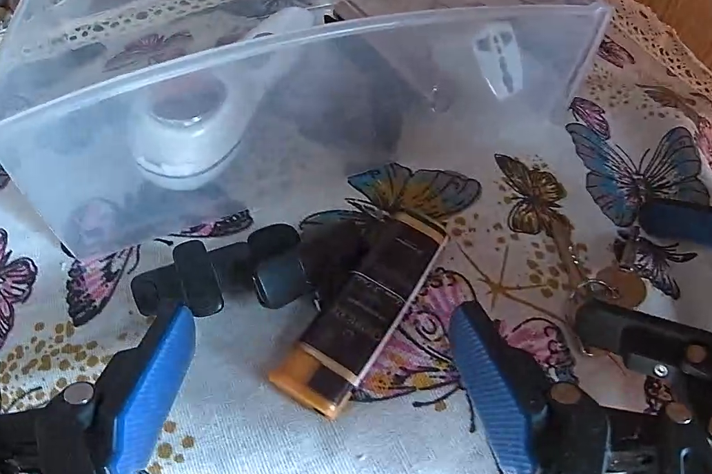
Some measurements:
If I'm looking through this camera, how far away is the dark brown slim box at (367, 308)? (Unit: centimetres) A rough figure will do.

~13 cm

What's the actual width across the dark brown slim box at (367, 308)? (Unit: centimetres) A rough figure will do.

~2 cm

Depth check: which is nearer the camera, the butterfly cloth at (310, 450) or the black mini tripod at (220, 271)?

The butterfly cloth

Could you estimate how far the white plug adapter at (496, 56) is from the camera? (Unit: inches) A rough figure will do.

~6 in

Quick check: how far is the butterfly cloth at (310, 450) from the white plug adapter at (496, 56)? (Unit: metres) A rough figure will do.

~0.15 m

